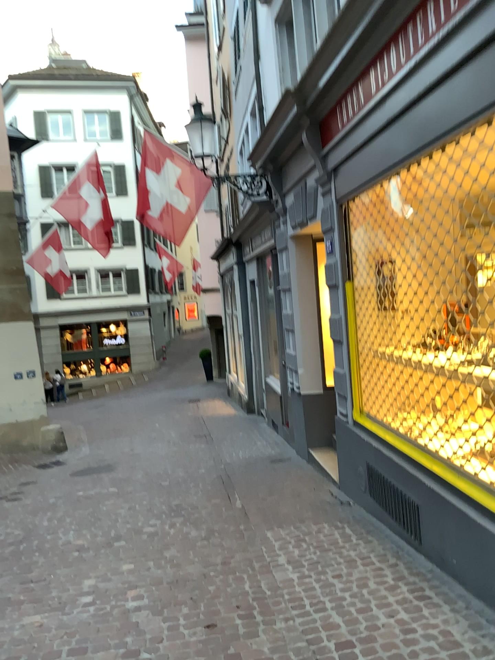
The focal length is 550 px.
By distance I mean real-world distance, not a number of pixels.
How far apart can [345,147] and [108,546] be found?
390 cm

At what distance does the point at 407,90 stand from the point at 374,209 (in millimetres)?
1171

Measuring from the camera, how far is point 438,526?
3.48m

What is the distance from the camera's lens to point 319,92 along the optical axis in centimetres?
465

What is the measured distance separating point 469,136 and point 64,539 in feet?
15.0

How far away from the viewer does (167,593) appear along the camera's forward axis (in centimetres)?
367

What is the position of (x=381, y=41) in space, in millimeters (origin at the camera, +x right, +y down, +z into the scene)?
(896, -1866, 3645)

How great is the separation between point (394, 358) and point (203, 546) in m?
2.19

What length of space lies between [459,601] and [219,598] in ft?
4.77

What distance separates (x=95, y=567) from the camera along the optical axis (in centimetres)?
425

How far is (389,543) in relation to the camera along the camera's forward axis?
13.6 ft

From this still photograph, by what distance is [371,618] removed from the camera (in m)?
3.07

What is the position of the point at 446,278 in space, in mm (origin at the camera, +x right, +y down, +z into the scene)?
(1264, -281, 3482)

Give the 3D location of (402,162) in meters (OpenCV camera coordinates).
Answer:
(1.06, -1.09, 3.73)

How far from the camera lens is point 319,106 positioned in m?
4.80

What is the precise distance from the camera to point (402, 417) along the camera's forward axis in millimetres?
4504

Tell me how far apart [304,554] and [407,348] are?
5.73 feet

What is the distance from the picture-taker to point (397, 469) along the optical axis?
4133 millimetres
